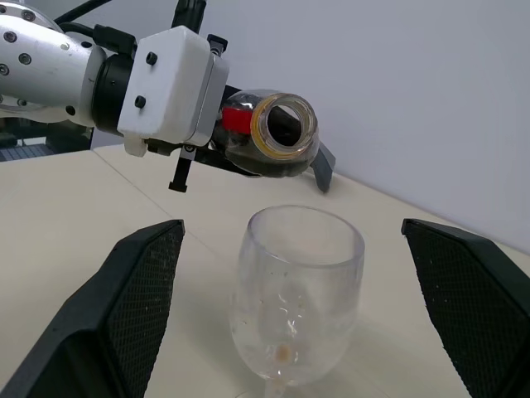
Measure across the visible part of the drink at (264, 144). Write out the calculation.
Actual size ≈ 4.3 cm
Opposite edges: (259, 175), (275, 90)
Size in pixels = √((275 - 259)² + (175 - 90)²) = 86 px
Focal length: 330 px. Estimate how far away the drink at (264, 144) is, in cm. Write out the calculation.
Distance from the camera = focal length · actual size / size in pixels = 330 · 4.3 / 86 = 16.5 cm
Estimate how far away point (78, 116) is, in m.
0.187
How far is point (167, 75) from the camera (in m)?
0.144
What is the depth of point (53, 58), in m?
0.174
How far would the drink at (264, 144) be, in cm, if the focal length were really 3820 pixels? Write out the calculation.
Distance from the camera = focal length · actual size / size in pixels = 3820 · 4.3 / 86 = 191.0 cm
